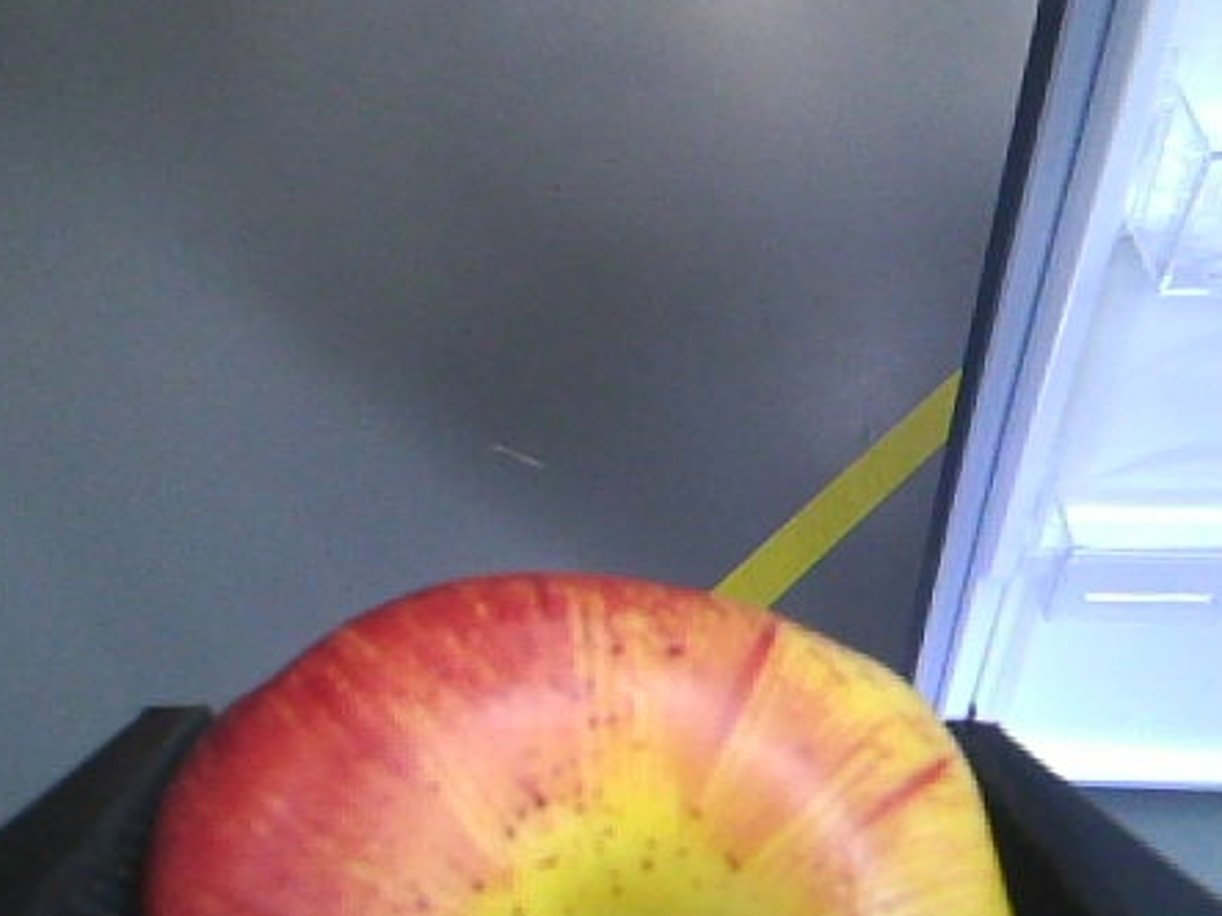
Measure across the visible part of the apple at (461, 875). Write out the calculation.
Actual size: about 6.0 cm
Endpoints: (147, 875), (999, 875)
Apparent size = 999 - 147 = 852 px
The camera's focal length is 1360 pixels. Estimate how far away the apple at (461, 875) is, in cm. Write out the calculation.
Depth = focal length * actual size / apparent size = 1360 * 6.0 / 852 = 9.6 cm
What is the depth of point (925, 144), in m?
1.801
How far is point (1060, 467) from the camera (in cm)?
81.8
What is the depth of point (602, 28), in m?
2.039
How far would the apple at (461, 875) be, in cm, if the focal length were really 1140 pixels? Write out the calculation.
Depth = focal length * actual size / apparent size = 1140 * 6.0 / 852 = 8.0 cm
